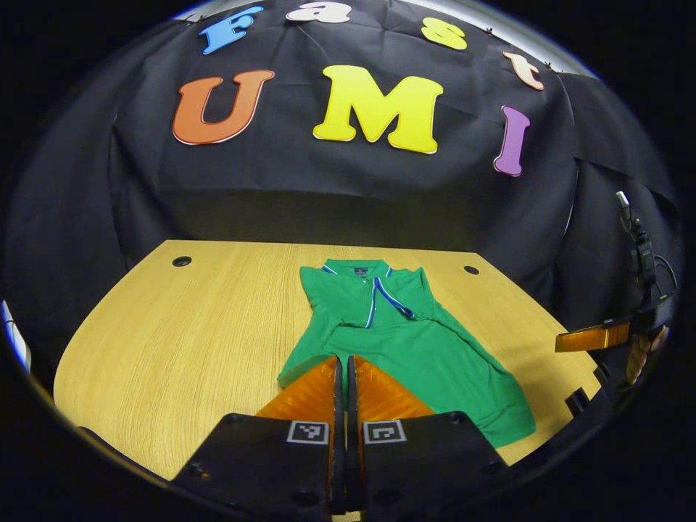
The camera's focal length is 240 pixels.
Prompt: Depth difference? the surface at [176, 207] vs. the wooden table located at [175, 341].
Response: about 0.285 meters

Prompt: how far away is the wooden table located at [175, 341] from the green polo shirt located at [422, 355]
Response: about 0.367 meters

Prompt: Tell me how far into the scene the green polo shirt located at [422, 355] sits, measured from the camera.
Response: about 0.298 meters

Prompt: Estimate the distance between the camera and the surface at [454, 416].
Response: about 0.062 meters

Prompt: I want to know how far the surface at [378, 319] is from the camera.
Response: about 0.375 meters

